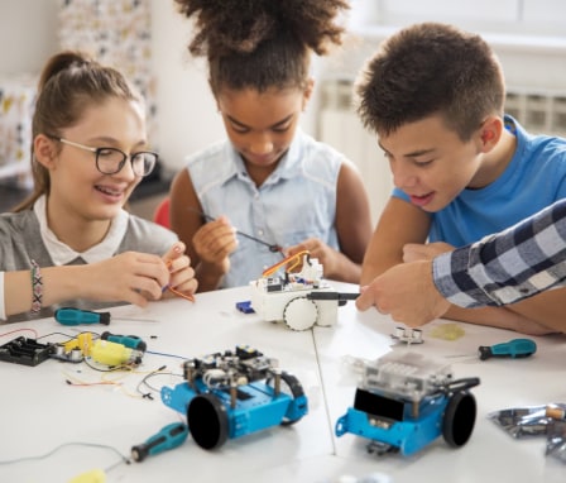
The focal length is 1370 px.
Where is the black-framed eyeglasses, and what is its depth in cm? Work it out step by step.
Position in the image: (116, 158)
Opposite edges: (49, 137), (154, 166)
Apparent span = √((154 - 49)² + (166 - 137)²) = 109 px
Actual span ≈ 16.0 cm
Depth = focal length × actual span / apparent span = 1370 × 16.0 / 109 = 201.1 cm
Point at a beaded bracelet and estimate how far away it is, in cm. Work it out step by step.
Position in the image: (37, 287)
Opposite edges: (34, 261), (37, 312)
Apparent span = √((37 - 34)² + (312 - 261)²) = 51 px
Actual span ≈ 6.8 cm
Depth = focal length × actual span / apparent span = 1370 × 6.8 / 51 = 182.7 cm
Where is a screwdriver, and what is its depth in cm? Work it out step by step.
Position in the image: (84, 316)
Opposite edges: (54, 315), (149, 320)
Apparent span = √((149 - 54)² + (320 - 315)²) = 95 px
Actual span ≈ 12.1 cm
Depth = focal length × actual span / apparent span = 1370 × 12.1 / 95 = 174.5 cm
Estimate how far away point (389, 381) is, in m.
1.415
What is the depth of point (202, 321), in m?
1.767
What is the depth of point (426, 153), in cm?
179.8
